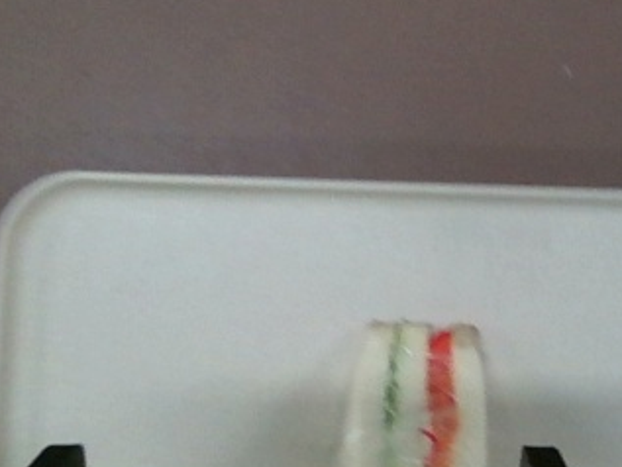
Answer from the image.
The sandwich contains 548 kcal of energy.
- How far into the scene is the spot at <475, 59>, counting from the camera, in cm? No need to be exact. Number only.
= 32
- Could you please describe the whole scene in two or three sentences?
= A wrapped-looking sandwich with white bread and green and red fillings sits on a white tray with rounded corners and a raised rim. The tray rests against a plain brownish surface. Two dark tips, probably the gripper's fingers, show at the bottom edge of the photo.
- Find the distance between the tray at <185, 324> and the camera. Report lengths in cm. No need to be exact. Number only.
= 32
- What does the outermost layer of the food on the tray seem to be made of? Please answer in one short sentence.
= It seems to be made of white bread.
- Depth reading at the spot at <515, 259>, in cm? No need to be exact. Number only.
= 31
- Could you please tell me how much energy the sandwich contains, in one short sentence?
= The sandwich contains 548 kcal.
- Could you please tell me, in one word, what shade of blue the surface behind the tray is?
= Brown
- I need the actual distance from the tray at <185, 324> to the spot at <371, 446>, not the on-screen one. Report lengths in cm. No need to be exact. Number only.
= 9
